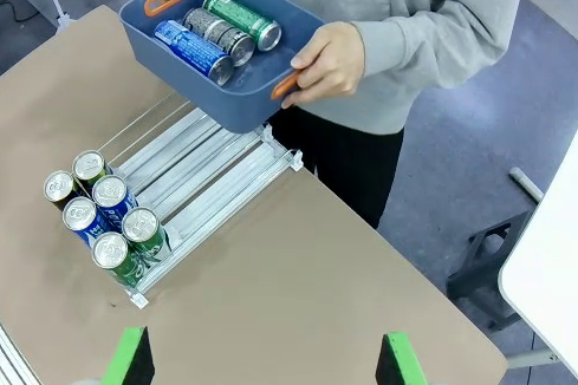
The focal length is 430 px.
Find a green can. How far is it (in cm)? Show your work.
Location: (115, 258)
Opposite edges: (109, 271), (129, 246)
Apparent span = sqrt((129 - 109)**2 + (271 - 246)**2) = 32 px
True span ~ 4.4 cm
Depth = focal length * true span / apparent span = 430 * 4.4 / 32 = 59.1 cm
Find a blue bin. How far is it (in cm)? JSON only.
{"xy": [249, 98], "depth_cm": 50.0}
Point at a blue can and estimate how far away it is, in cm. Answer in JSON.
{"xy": [189, 46], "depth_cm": 55.4}
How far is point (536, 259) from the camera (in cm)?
72.1
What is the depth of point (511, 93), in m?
1.994
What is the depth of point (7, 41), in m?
1.985
